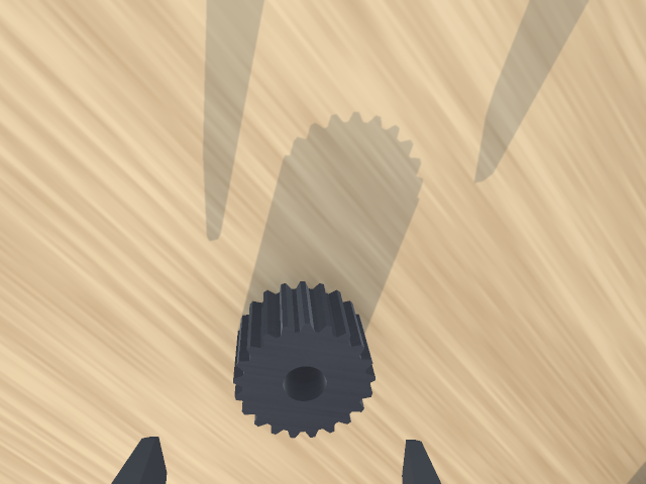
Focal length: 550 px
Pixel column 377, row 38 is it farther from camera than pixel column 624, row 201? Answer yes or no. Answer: No
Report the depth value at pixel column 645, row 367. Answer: From the look of it, pixel column 645, row 367 is 15.5 cm from the camera.
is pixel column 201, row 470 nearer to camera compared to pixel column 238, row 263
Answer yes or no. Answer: No
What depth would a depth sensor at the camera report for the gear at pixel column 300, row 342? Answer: The z-distance from the camera to the gear at pixel column 300, row 342 is 11.8 cm.
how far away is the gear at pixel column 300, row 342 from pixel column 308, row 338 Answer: The real-world distance between pixel column 308, row 338 and the gear at pixel column 300, row 342 is approximately 0.2 cm.
